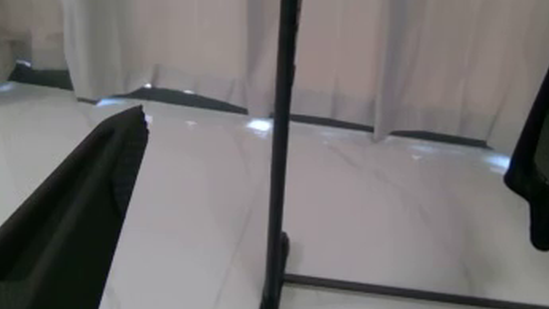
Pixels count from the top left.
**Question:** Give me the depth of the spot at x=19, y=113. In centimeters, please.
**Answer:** roughly 163 centimeters

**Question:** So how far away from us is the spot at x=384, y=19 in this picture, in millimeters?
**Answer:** roughly 1492 millimeters

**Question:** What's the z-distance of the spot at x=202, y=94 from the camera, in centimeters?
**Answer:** roughly 175 centimeters

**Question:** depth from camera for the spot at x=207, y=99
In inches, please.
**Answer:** roughly 69 inches

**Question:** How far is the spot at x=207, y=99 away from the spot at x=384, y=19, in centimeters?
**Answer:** roughly 64 centimeters

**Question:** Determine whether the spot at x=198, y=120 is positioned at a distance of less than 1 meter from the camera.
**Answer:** nope

